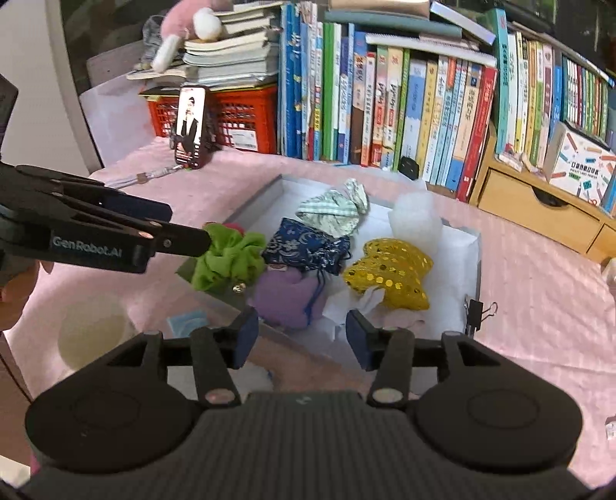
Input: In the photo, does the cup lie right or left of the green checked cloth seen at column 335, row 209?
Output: Left
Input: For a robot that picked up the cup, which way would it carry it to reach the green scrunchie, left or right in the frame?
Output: Right
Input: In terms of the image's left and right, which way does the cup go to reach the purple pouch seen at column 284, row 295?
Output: Right
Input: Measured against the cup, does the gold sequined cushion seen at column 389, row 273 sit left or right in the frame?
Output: Right
